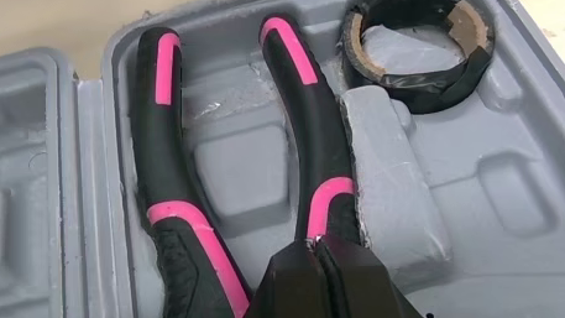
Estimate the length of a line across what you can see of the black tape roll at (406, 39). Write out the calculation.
True size ≈ 4.4 cm
Edge pixels: (348, 12), (482, 74)
Size in pixels = √((482 − 348)² + (74 − 12)²) = 148 px
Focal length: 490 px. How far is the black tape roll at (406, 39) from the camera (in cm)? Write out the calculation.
Distance = focal length × true size / size in pixels = 490 × 4.4 / 148 = 14.6 cm
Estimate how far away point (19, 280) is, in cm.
12.7
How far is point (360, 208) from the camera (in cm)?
12.0
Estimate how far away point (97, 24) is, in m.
0.187
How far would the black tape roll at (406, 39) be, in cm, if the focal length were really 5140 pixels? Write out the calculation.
Distance = focal length × true size / size in pixels = 5140 × 4.4 / 148 = 152.8 cm
